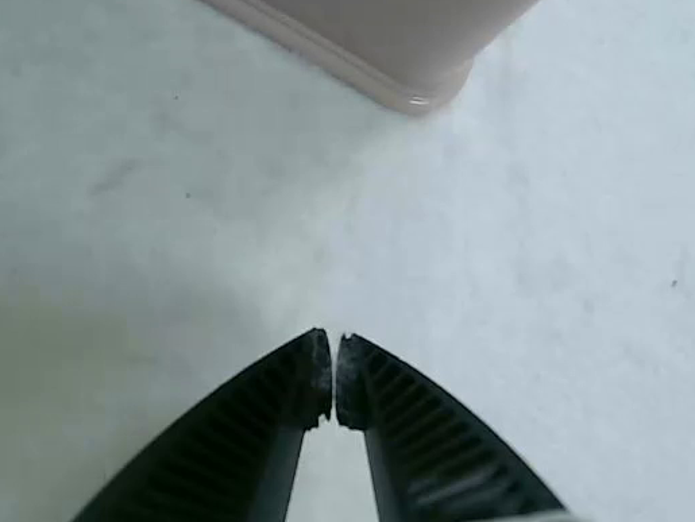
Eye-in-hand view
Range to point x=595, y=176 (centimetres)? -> Point x=595, y=176 sits about 19.6 cm away.
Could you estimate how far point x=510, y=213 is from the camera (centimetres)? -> About 18.4 cm from the camera.
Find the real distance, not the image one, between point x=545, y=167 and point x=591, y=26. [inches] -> Around 2.3 in.
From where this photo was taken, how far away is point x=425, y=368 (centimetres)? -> Looks like 16.9 cm.
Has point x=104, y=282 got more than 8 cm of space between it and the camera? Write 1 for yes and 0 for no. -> 1
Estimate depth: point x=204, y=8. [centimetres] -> I'd estimate 17.4 cm.
